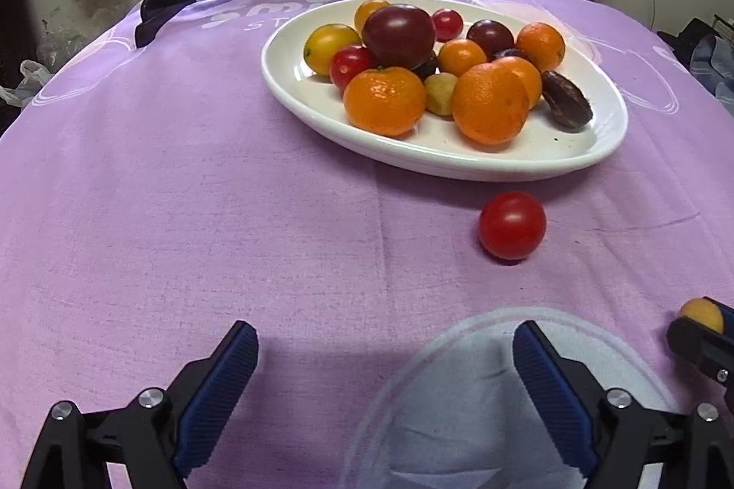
If we cropped this photo down to only its left half, would the part of the white oval plate near (591, 153) still be in it? Answer in JSON.
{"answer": "no"}
Dragging the white oval plate near (591, 153) to the left in the image: away from the centre or toward the centre? Answer in JSON.
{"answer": "toward the centre"}
